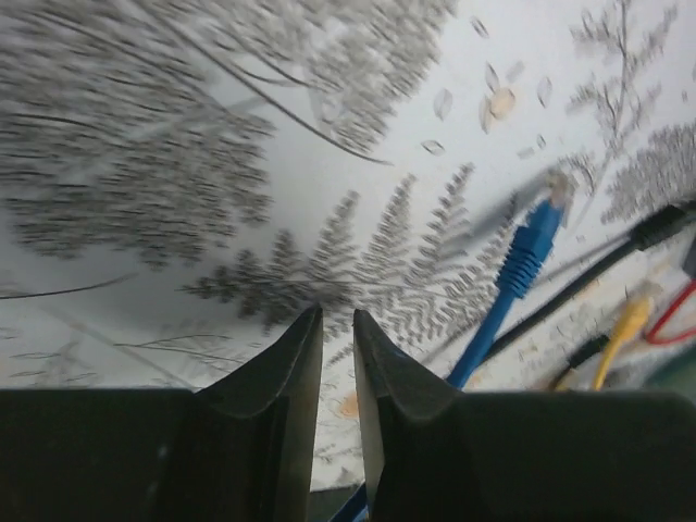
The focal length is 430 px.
the depth at the spot at pixel (108,314)?

4.4 inches.

What's the camera depth reading for the spot at pixel (136,306)?

4.5 inches.

The spot at pixel (350,396) nearer to the lens than the spot at pixel (552,72)? Yes or no?

No.

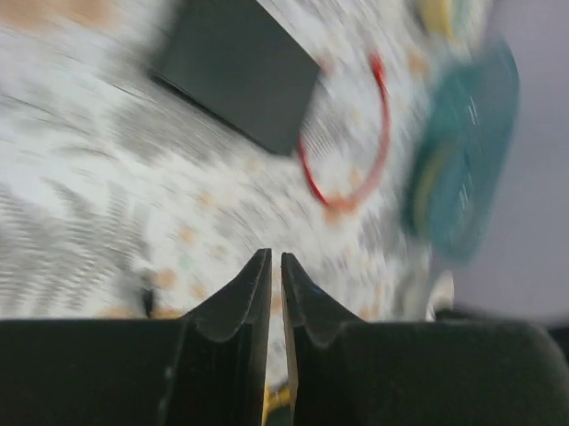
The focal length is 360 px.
the depth at the spot at pixel (249,84)?

12.1 inches.

What's the camera depth reading for the spot at pixel (385,163)?

21.8 inches.

The spot at pixel (308,313) nearer to the lens than the spot at pixel (463,82)? Yes or no?

Yes.

